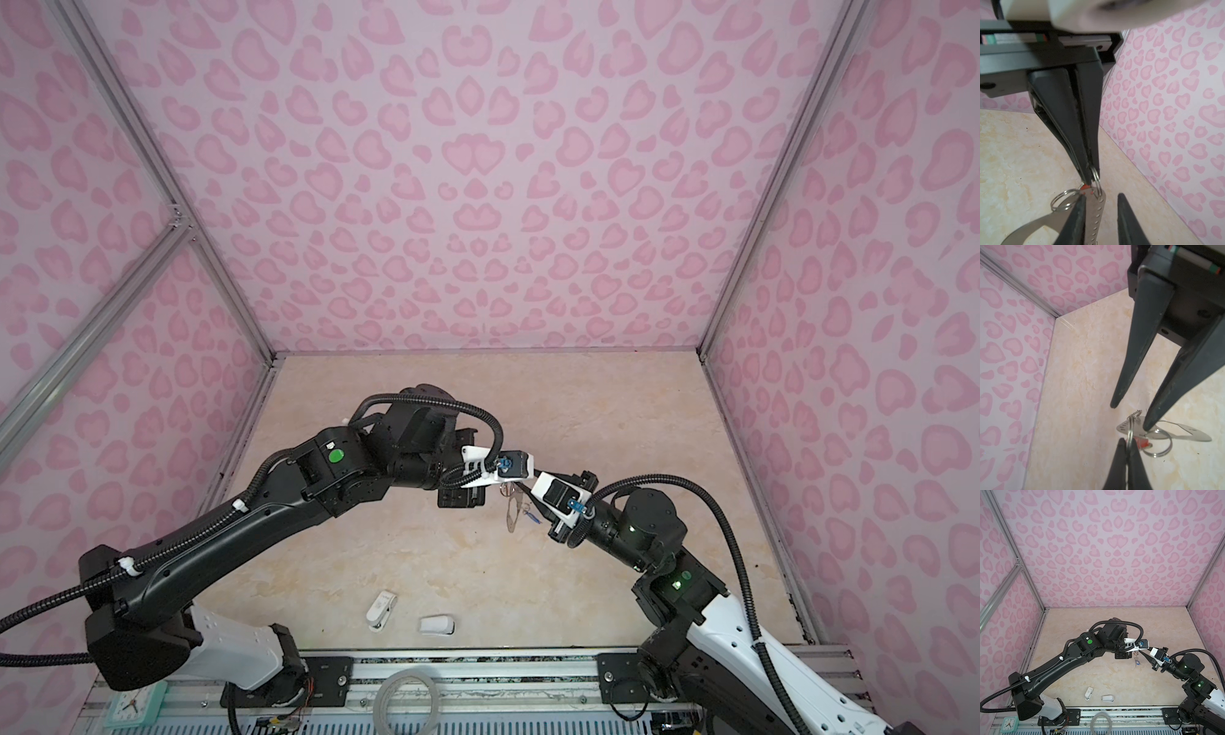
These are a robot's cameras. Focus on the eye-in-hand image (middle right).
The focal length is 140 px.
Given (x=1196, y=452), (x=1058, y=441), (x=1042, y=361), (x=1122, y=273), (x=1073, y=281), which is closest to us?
(x=1196, y=452)

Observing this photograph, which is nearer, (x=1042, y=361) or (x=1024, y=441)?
(x=1024, y=441)

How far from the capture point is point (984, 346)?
55.5 cm

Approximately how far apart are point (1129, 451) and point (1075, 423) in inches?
17.92

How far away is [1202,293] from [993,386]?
65.8 centimetres

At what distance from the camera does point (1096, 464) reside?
0.409m

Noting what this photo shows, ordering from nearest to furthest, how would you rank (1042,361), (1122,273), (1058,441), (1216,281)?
(1216,281) < (1058,441) < (1122,273) < (1042,361)

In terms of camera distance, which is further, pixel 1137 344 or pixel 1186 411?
pixel 1186 411

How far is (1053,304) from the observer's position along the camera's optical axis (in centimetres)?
76.6

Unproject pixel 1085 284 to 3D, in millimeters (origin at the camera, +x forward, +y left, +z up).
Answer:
(647, 72, 351)

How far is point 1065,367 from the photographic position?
618 mm

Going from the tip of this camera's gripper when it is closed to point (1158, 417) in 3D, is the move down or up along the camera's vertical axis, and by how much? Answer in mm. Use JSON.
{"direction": "up", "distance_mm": 21}

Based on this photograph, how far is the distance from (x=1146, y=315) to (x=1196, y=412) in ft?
1.084

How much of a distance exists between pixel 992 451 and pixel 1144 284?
663 mm

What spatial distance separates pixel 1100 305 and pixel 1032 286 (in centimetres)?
32.1

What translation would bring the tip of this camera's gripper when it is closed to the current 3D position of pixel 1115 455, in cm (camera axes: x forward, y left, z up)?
(-1.6, 0.8, 0.5)

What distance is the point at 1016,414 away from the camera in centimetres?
59.9

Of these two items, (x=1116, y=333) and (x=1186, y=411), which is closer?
(x=1186, y=411)

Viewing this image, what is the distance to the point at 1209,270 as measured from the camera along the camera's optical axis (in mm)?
64

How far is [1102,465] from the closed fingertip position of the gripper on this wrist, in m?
0.372

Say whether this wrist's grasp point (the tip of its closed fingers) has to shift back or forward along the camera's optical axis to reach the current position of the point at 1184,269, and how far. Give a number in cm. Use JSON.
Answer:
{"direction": "back", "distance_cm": 2.6}

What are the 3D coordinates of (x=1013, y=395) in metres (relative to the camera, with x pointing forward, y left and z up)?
(0.601, 0.334, -0.102)

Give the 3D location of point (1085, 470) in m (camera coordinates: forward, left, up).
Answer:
(0.423, 0.046, -0.287)

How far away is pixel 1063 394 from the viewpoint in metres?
0.574

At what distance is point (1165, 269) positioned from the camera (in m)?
0.069

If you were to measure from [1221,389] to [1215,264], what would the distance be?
1.080 ft

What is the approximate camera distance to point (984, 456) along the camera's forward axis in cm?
50.8
